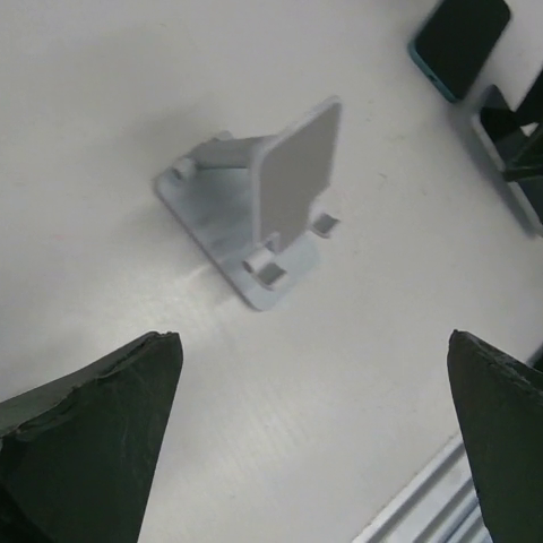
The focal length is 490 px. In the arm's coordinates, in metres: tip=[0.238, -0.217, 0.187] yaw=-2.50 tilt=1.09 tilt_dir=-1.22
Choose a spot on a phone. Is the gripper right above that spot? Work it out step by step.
Phone: pixel (454, 42)
Going straight down, the gripper lands at: (176, 339)
Error right in the image ≈ 0.237 m
Error up in the image ≈ 0.269 m
Image right, in the arm's axes = (cos(yaw), sin(yaw)) = (cos(-2.50), sin(-2.50)) = (-0.801, -0.598)
Image up, in the arm's axes = (-sin(yaw), cos(yaw)) = (0.598, -0.801)
Move = error right × image right + error up × image up = 0.237 × (-0.801, -0.598) + 0.269 × (0.598, -0.801) = (-0.029, -0.357) m
Target = tip + move = (0.238, -0.217) + (-0.029, -0.357) = (0.209, -0.574) m
Distance to move = √((-0.029)² + (-0.357)²) = 0.358 m
Lined up (within 0.02 m)? 0.358 ≥ 0.02, so no
